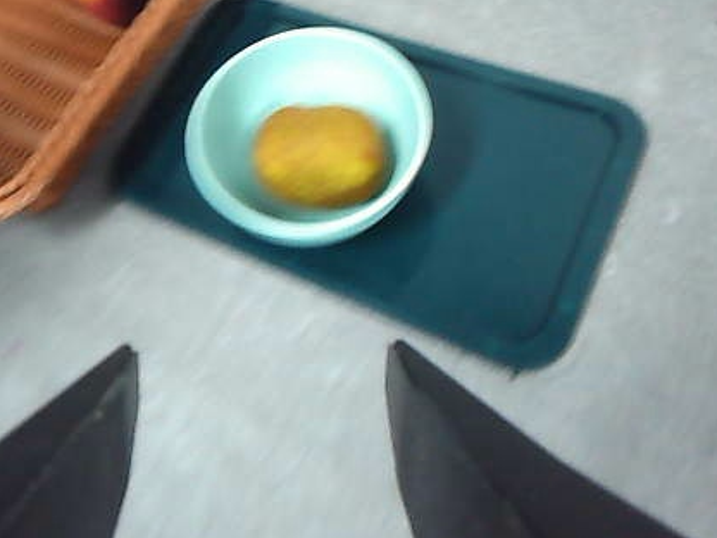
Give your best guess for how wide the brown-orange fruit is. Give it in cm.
Approximately 7.2cm

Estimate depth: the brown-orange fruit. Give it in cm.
Approximately 39.6cm

